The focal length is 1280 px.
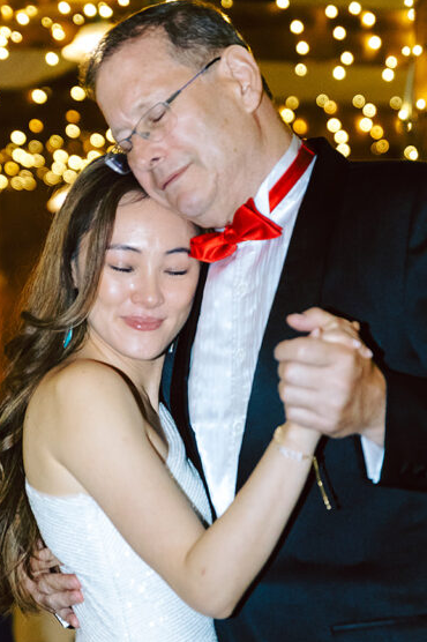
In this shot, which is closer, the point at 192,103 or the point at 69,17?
the point at 192,103

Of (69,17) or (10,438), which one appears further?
(69,17)

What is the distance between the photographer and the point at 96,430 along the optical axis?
167 centimetres

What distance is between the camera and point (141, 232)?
1871 mm

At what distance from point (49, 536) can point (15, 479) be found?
0.25 metres

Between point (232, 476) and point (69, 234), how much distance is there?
0.47m

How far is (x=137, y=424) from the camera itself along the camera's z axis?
5.51ft

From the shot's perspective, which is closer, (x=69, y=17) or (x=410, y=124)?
(x=410, y=124)

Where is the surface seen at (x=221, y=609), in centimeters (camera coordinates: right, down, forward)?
(1, 34, 149)

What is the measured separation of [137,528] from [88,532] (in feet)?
0.55

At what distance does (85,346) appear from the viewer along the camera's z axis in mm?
1915

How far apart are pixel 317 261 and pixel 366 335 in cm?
11

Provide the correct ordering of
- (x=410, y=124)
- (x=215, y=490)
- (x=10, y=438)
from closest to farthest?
(x=215, y=490), (x=10, y=438), (x=410, y=124)

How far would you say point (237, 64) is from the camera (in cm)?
176

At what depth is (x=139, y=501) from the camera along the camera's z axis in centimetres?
162

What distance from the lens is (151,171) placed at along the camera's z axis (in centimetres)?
177

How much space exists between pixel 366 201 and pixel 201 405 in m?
0.39

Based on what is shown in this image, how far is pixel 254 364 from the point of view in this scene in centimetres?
168

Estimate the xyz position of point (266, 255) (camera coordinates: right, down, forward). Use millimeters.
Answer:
(72, -89, 1742)

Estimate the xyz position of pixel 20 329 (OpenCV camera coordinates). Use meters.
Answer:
(-0.31, 0.01, 2.02)

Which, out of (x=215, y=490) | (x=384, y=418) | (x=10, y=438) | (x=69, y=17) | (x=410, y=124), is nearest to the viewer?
(x=384, y=418)

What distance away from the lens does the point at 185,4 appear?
1750mm

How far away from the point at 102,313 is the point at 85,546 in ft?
1.16
